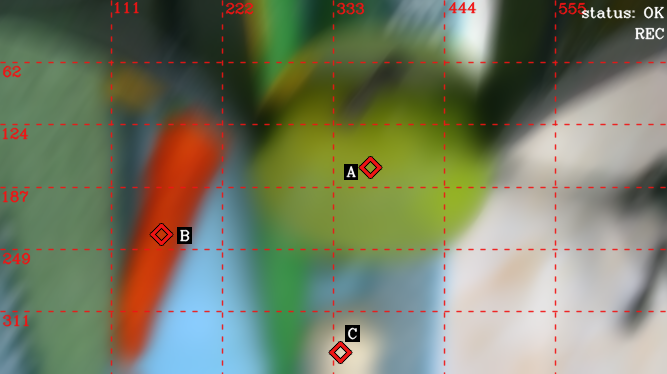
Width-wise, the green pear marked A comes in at six centimetres.
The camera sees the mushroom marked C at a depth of thirty centimetres.
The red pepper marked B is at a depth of twenty-seven centimetres.
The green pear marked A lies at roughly thirteen centimetres from the camera.
